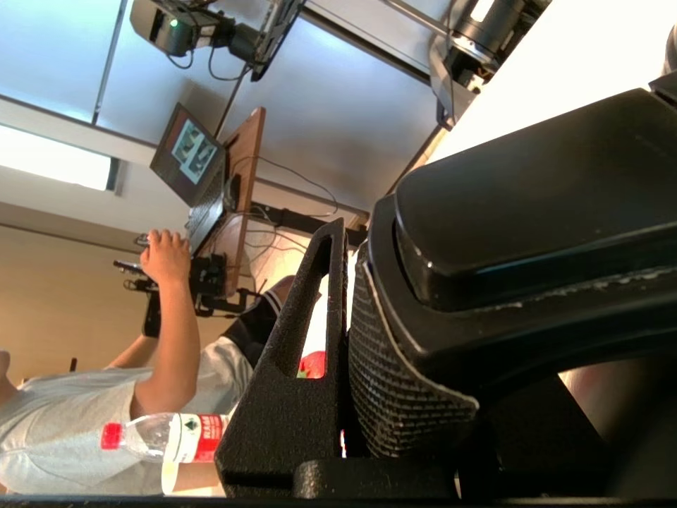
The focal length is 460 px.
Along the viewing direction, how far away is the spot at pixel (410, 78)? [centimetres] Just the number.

167.0

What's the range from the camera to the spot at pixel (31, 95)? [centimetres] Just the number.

145.9

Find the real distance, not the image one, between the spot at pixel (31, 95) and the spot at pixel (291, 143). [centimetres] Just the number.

86.3

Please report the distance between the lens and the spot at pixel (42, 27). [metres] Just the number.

1.291

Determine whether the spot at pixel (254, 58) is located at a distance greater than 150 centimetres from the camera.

Nope

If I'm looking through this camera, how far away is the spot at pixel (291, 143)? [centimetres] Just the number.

180.6

